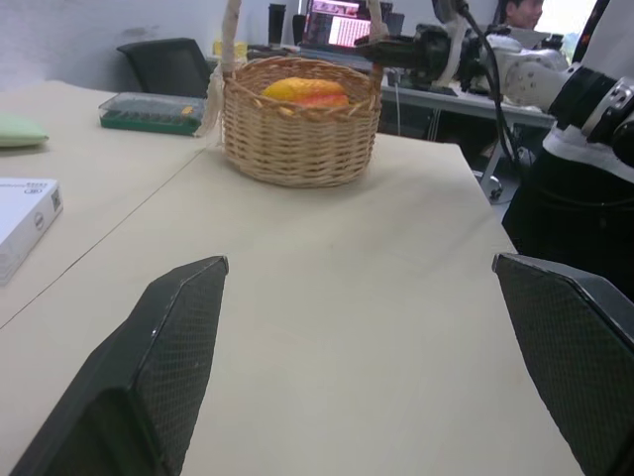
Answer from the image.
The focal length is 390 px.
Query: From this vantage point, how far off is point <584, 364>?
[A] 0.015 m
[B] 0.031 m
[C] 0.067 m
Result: C
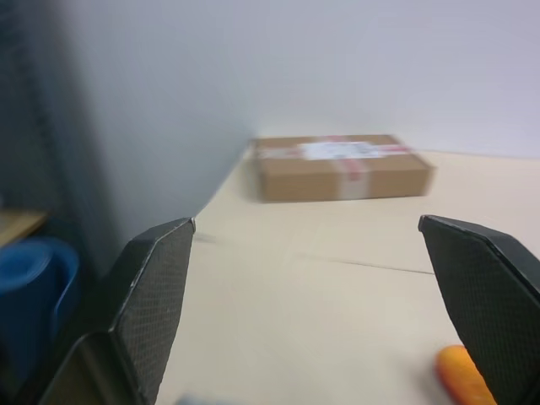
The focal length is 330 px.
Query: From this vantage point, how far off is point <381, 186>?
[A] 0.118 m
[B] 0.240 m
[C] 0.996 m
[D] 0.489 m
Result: D
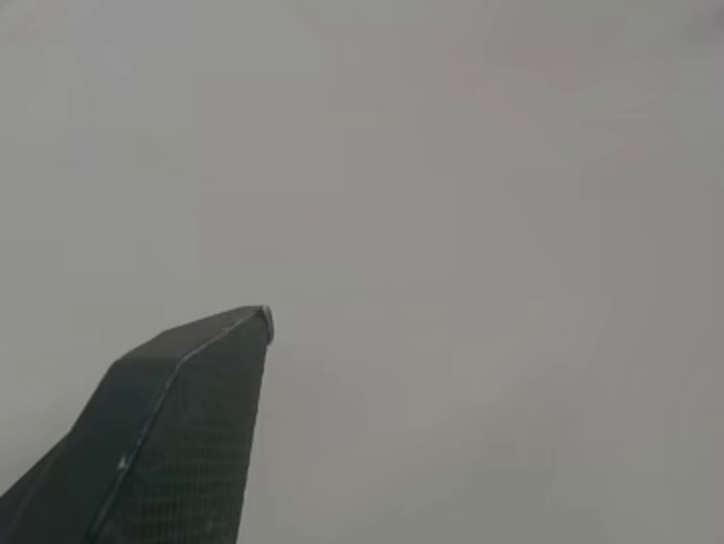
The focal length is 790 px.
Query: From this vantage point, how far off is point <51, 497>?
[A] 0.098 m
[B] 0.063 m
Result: B
